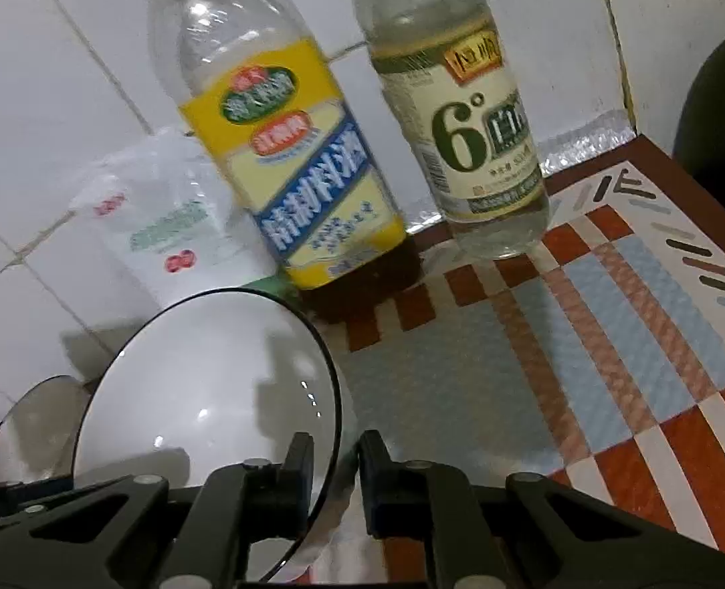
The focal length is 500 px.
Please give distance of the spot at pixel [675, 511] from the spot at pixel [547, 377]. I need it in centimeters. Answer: about 8.9 cm
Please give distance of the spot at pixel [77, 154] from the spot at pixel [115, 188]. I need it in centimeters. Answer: about 3.6 cm
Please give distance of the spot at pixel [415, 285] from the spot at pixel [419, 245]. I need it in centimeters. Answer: about 3.7 cm
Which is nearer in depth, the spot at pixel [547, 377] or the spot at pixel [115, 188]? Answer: the spot at pixel [547, 377]
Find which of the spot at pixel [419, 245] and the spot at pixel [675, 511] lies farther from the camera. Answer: the spot at pixel [419, 245]
